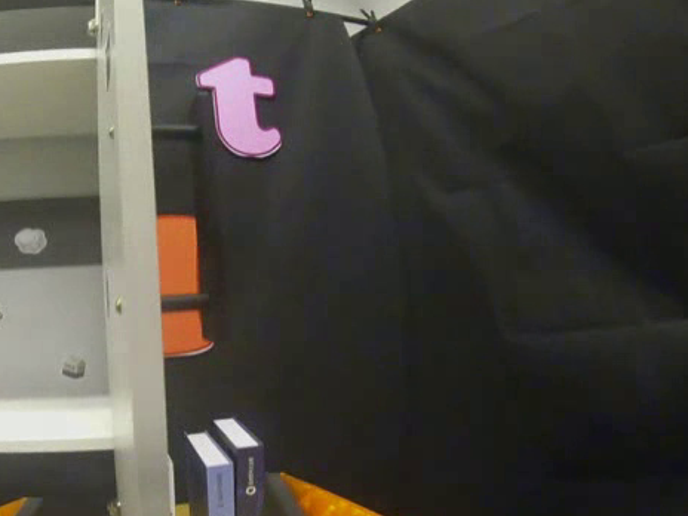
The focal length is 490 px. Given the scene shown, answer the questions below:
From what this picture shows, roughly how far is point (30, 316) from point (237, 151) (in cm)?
57.9

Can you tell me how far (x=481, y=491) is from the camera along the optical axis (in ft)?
3.216

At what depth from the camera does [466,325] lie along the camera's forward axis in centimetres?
107.7

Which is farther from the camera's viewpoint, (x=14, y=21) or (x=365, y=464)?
(x=365, y=464)

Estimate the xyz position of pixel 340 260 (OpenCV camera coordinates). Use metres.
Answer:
(-0.008, 0.006, 1.067)

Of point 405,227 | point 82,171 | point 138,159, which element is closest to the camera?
point 138,159

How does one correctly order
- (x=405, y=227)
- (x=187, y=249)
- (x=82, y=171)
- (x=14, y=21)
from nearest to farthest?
(x=14, y=21), (x=82, y=171), (x=187, y=249), (x=405, y=227)

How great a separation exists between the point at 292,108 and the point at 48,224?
0.656 m

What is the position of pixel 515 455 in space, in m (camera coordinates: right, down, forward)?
(0.430, 0.460, 0.944)

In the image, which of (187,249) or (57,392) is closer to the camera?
(57,392)

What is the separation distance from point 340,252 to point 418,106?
471mm

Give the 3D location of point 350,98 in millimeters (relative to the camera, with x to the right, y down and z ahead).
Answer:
(46, -444, 1145)

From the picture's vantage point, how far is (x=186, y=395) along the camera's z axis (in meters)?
0.870

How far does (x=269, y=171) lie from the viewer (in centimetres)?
101.0

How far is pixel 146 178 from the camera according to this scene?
0.642 ft

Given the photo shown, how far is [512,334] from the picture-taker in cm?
99.8

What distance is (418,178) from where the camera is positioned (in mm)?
1170

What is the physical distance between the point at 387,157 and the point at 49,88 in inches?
35.33

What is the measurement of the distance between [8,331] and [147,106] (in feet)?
1.822

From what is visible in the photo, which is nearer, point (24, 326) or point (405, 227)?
point (24, 326)

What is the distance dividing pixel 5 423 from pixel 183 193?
2.037 ft

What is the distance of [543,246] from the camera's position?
95.0 centimetres

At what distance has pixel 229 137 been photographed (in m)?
0.957
